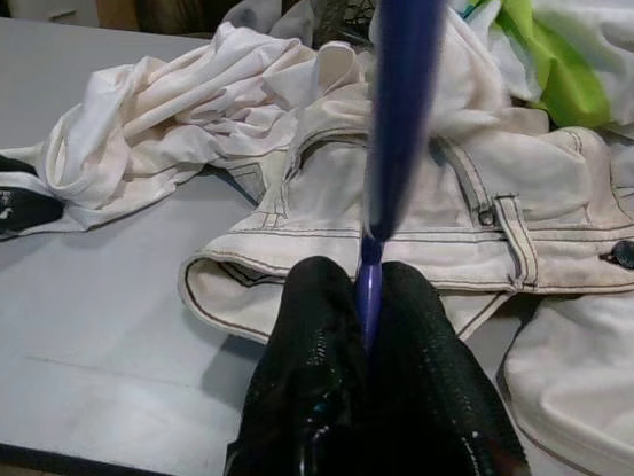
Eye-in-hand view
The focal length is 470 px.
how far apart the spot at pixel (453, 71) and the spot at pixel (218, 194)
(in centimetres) 19.1
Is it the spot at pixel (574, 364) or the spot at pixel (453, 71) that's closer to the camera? spot at pixel (574, 364)
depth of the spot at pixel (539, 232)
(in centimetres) 23.2
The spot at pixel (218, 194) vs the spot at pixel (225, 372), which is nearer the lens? spot at pixel (225, 372)
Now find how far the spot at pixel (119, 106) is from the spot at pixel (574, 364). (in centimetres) 32.1
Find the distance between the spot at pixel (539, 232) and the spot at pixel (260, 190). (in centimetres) 18.4
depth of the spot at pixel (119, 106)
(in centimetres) 32.7
